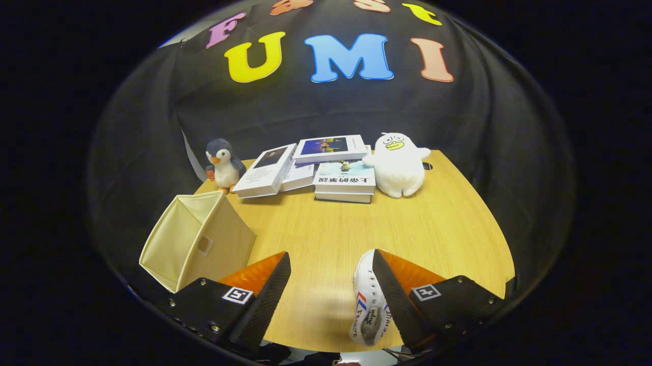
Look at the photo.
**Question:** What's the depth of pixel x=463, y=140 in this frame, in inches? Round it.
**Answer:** 24 inches.

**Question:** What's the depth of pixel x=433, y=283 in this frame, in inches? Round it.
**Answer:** 3 inches.

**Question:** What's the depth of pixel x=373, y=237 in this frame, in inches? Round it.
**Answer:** 14 inches.

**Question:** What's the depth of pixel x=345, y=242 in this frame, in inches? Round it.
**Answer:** 14 inches.

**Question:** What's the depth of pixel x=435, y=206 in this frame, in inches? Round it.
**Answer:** 16 inches.

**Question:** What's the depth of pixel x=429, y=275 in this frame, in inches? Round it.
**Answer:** 3 inches.

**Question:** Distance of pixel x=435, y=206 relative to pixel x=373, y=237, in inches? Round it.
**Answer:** 8 inches.

